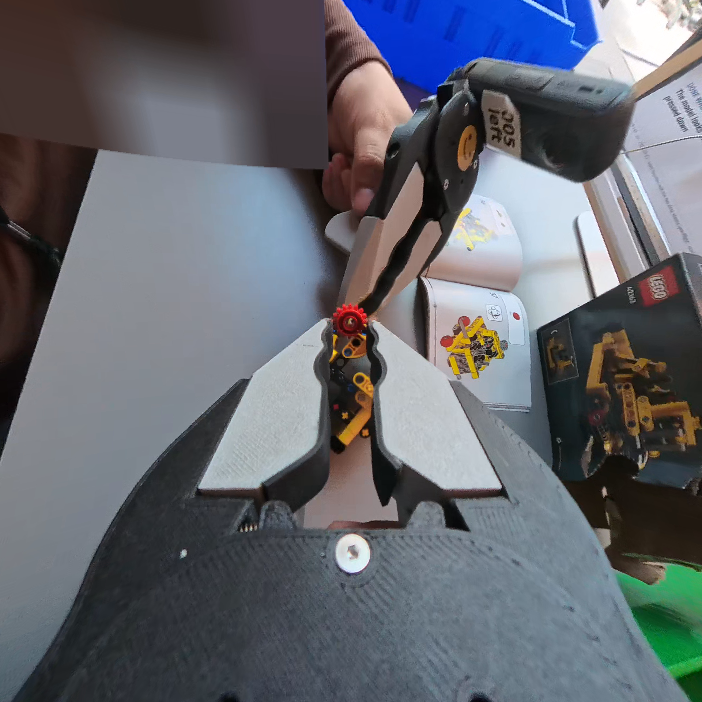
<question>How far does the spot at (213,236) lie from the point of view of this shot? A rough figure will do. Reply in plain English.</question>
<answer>The range from the camera to the spot at (213,236) is 0.23 metres.</answer>
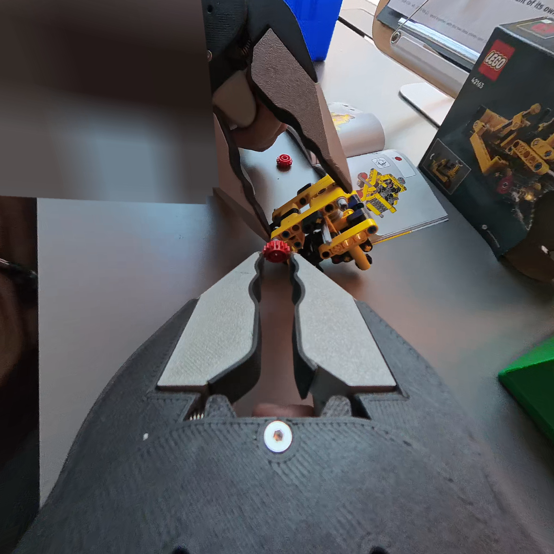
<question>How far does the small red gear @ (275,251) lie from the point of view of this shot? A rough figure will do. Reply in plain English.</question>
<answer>The range from the camera to the small red gear @ (275,251) is 0.15 metres.</answer>
